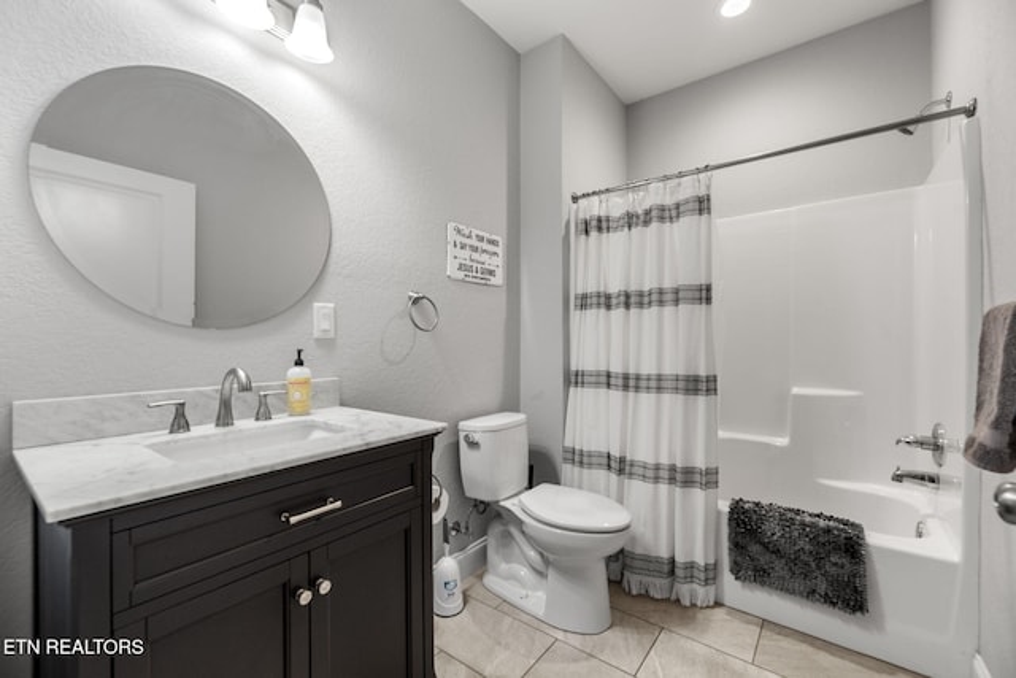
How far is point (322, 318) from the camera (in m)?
1.398
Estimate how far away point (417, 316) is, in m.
1.706
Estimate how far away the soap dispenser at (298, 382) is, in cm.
126.1
